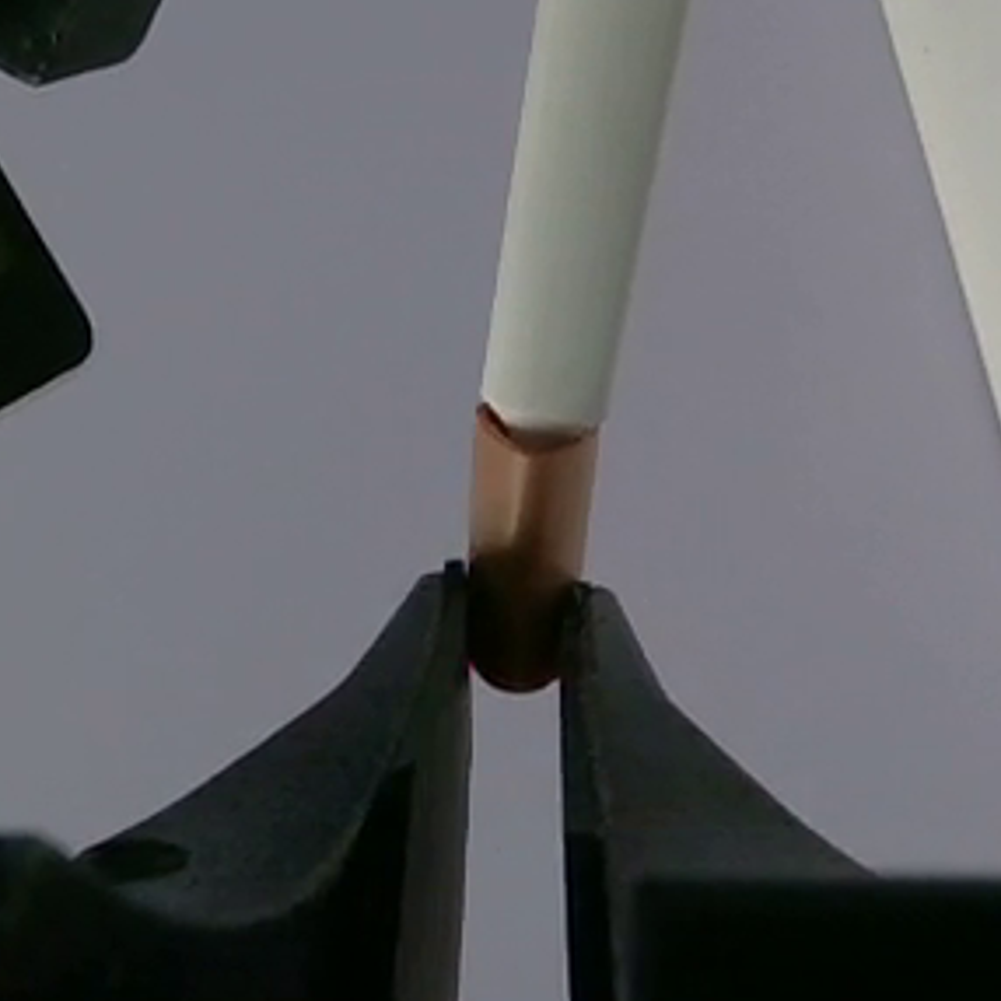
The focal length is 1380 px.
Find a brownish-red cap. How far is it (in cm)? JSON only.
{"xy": [526, 540], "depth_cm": 13.6}
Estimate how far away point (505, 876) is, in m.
0.66
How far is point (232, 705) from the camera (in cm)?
65.4
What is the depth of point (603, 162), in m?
0.12
